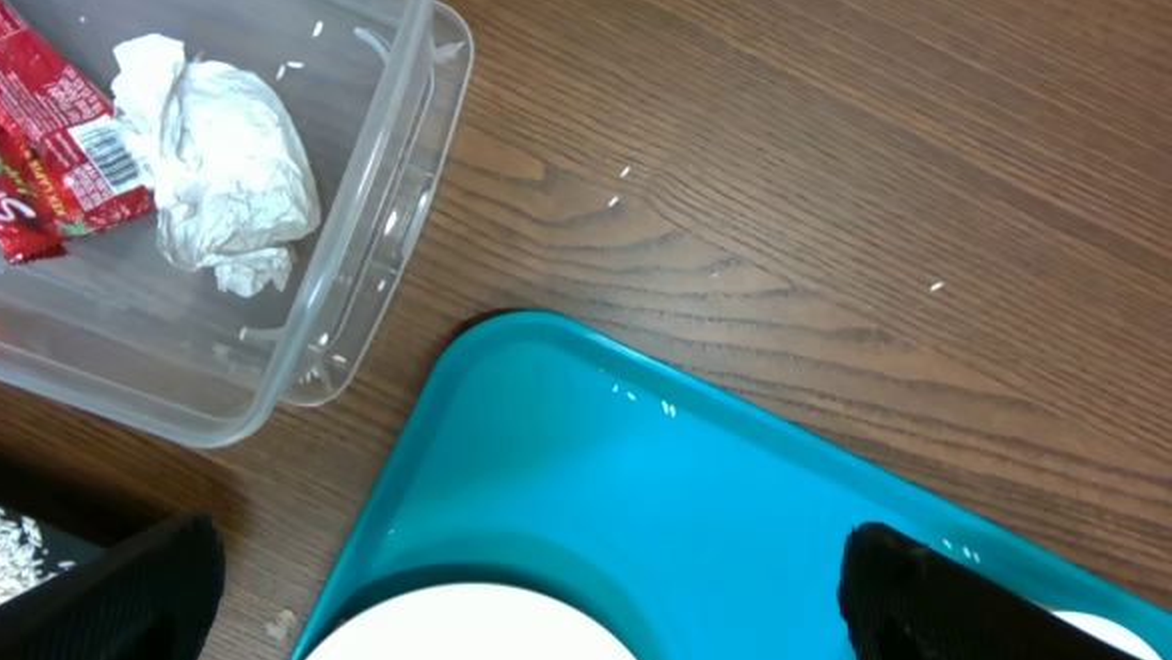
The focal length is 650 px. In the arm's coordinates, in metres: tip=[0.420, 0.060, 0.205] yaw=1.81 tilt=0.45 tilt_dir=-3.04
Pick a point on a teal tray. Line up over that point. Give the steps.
Teal tray: at (593, 483)
Spot straight below the gripper: (503, 384)
Gap right in the image ≈ 0.042 m
Gap up in the image ≈ -0.046 m
Image right, in the arm's axes = (cos(yaw), sin(yaw)) = (cos(1.81), sin(1.81)) = (-0.237, 0.972)
Image up, in the arm's axes = (-sin(yaw), cos(yaw)) = (-0.972, -0.237)
Move = gap right · image right + gap up · image up = 0.042 · (-0.237, 0.972) + (-0.046) · (-0.972, -0.237) = (0.035, 0.052) m
Target = tip + move = (0.420, 0.060) + (0.035, 0.052) = (0.455, 0.112) m
Distance to move = √(0.035² + 0.052²) = 0.063 m
Lined up to begin with (within 0.02 m)? 0.063 ≥ 0.02, so no
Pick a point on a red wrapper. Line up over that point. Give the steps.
Red wrapper: at (27, 117)
Spot straight below the gripper: (503, 384)
Gap right in the image ≈ -0.179 m
Gap up in the image ≈ 0.104 m
Image right, in the arm's axes = (cos(yaw), sin(yaw)) = (cos(1.81), sin(1.81)) = (-0.237, 0.972)
Image up, in the arm's axes = (-sin(yaw), cos(yaw)) = (-0.972, -0.237)
Move = gap right · image right + gap up · image up = -0.179 · (-0.237, 0.972) + 0.104 · (-0.972, -0.237) = (-0.059, -0.199) m
Target = tip + move = (0.420, 0.060) + (-0.059, -0.199) = (0.361, -0.139) m
Distance to move = √((-0.059)² + (-0.199)²) = 0.208 m
Lined up to begin with (within 0.02 m)? 0.208 ≥ 0.02, so no
